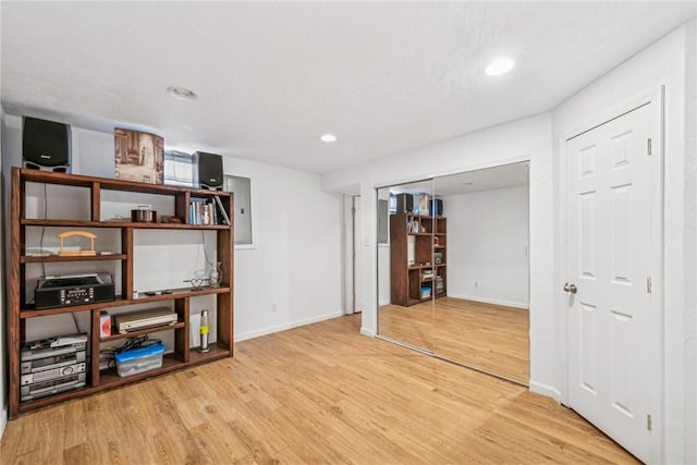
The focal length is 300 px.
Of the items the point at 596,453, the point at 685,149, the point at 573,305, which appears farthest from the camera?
the point at 573,305

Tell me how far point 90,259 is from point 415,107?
309cm

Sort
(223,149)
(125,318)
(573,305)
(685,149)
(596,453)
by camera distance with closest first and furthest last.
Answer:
(685,149)
(596,453)
(573,305)
(125,318)
(223,149)

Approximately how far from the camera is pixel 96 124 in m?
2.70

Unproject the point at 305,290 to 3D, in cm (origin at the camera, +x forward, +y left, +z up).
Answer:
(458, 67, -89)

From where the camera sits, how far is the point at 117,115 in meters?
2.50

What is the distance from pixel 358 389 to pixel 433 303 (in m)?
1.55

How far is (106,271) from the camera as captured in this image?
292 cm

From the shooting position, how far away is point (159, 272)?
10.7ft

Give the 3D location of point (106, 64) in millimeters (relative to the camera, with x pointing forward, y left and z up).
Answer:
(1770, 1451, 1004)

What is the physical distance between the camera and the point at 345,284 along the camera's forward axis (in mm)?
5098

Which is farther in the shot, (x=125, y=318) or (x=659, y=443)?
(x=125, y=318)

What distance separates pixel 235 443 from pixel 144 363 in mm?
1540

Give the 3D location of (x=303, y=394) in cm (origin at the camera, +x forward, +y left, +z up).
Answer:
(252, 39, -139)

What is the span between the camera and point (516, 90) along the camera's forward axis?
2125mm

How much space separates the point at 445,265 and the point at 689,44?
2618mm

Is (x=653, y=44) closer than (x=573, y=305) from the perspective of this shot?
Yes

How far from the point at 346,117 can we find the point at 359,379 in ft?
7.90

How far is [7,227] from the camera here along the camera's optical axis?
2484 millimetres

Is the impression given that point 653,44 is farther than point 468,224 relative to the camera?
No

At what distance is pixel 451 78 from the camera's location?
1.97 metres

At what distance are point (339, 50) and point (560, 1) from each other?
3.42 ft

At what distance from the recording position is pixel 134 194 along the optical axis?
311 cm
